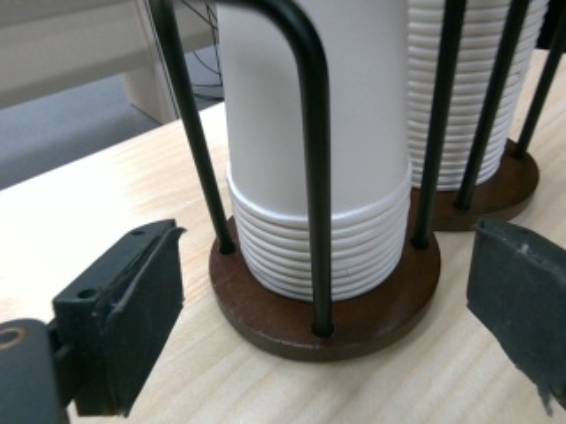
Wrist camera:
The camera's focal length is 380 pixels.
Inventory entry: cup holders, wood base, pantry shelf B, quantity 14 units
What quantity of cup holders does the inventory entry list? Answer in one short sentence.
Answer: The entry lists 14 units.
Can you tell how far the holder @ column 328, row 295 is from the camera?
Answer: 13 cm
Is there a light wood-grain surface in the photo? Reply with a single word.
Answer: Yes
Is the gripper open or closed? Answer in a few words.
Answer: The gripper is open.
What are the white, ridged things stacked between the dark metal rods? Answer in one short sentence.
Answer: They are stacked disposable cups.
